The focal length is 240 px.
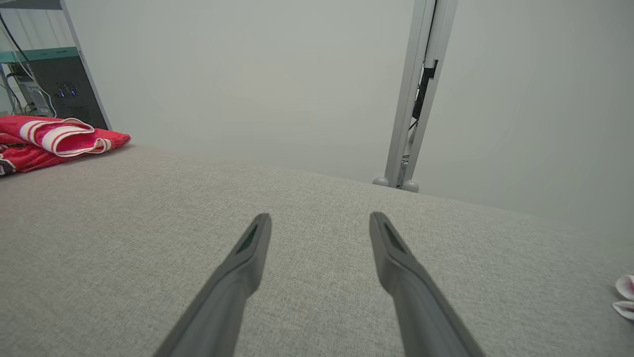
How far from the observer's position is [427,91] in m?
0.48

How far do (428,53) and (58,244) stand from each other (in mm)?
580

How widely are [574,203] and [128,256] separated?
2.388ft

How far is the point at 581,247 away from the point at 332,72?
18.73 inches

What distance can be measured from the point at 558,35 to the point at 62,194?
2.432ft

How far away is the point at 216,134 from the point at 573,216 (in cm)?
88.1

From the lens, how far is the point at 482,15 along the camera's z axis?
39.7 cm

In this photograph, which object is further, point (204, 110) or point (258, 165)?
point (204, 110)

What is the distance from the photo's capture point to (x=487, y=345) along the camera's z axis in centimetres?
13.4

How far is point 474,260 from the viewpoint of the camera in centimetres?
19.6

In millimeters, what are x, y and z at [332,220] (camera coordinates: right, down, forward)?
(17, 42, 237)

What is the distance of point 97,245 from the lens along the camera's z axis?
0.20 m

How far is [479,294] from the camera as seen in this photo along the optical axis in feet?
0.54

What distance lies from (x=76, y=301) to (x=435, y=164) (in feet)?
1.94

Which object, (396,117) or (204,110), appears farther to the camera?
(204,110)

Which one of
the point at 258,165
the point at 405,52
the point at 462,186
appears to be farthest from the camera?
the point at 462,186

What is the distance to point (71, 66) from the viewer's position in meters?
1.21

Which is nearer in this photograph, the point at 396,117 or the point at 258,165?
the point at 258,165

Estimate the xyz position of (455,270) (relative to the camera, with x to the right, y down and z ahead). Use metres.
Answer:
(0.109, 0.072, 0.186)

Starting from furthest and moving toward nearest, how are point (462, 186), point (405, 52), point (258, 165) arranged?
1. point (462, 186)
2. point (405, 52)
3. point (258, 165)

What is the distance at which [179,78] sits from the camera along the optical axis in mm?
661

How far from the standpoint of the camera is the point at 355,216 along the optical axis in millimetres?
246

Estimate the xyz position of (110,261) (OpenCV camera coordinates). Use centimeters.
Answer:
(-15.7, 6.4, 18.3)
